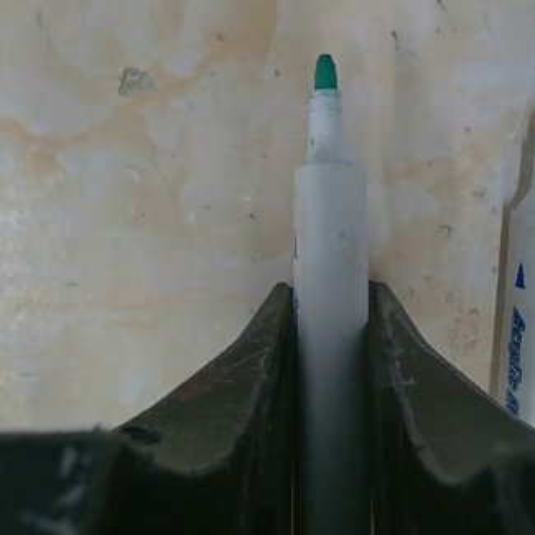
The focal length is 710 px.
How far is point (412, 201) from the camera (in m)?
0.15
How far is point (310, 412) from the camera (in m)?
0.11
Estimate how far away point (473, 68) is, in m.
0.15
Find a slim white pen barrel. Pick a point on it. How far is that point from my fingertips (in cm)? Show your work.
Where the fingertips would meet: pixel (337, 301), depth ≈ 14.9 cm
Slim white pen barrel: pixel (328, 185), depth ≈ 12.6 cm
Forward = object depth − fingertip depth = 12.6 − 14.9 = -2.3 cm
Right of the fingertips ≈ -0.1 cm
Down from the fingertips ≈ -2.4 cm
Distance = √(forward² + right² + down²) = √((-2.3)² + (-0.1)² + (-2.4)²) = 3.3 cm
